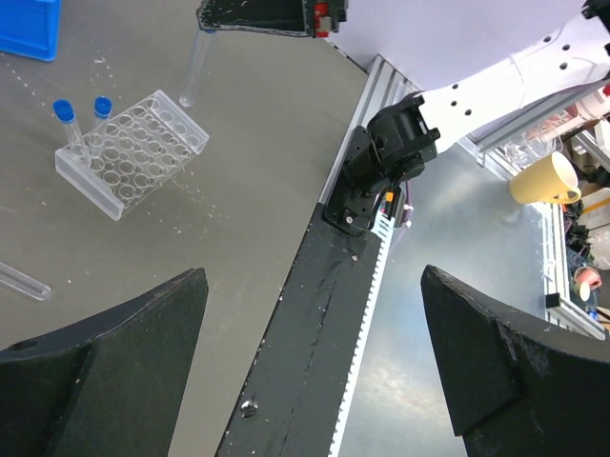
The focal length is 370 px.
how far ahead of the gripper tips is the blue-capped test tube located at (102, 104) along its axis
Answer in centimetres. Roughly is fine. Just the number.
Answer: 20
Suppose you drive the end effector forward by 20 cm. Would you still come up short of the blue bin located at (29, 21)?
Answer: Yes.
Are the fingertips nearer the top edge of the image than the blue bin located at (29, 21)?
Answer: No.
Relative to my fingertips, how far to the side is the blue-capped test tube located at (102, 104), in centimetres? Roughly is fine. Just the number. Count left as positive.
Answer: +18
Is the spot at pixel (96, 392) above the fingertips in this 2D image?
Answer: No.
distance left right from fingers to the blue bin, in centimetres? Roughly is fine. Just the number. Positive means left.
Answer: +28
